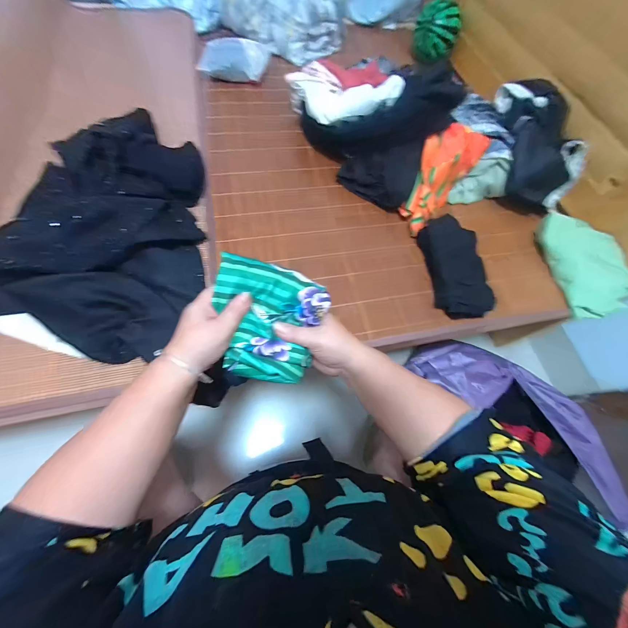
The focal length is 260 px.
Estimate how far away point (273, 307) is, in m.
0.31
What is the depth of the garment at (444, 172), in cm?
56.2
